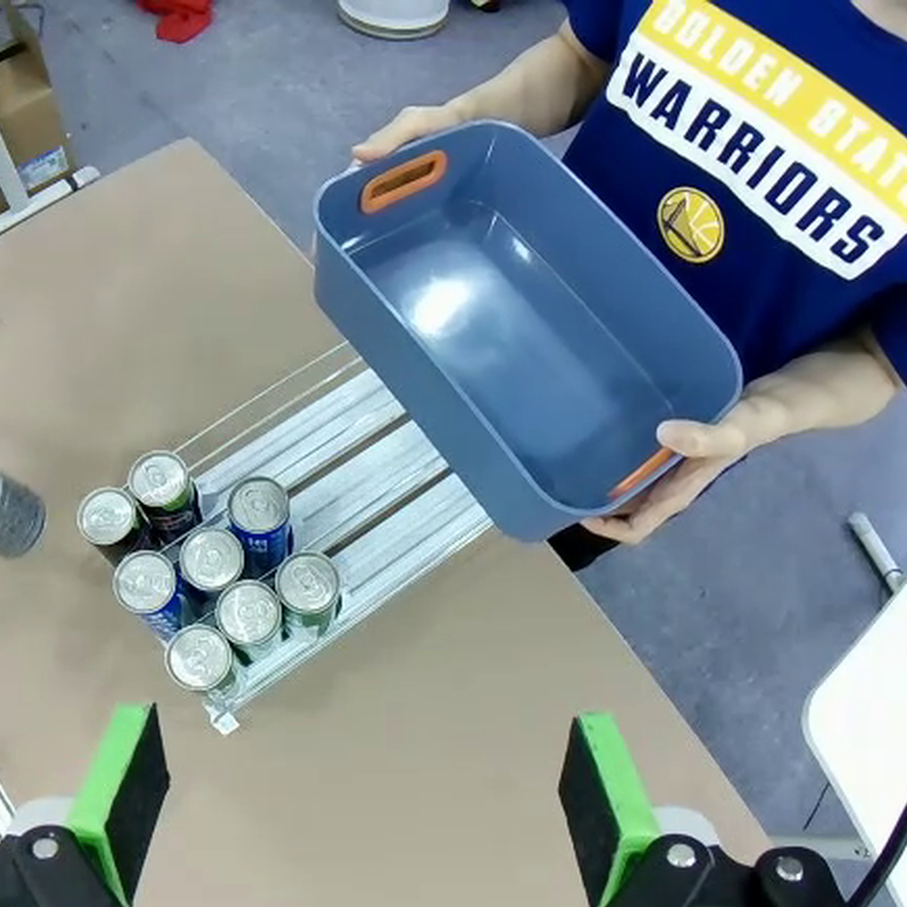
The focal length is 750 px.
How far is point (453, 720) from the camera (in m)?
0.701
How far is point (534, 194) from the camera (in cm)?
53.2
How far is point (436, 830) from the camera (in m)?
0.666
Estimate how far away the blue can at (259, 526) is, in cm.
62.1
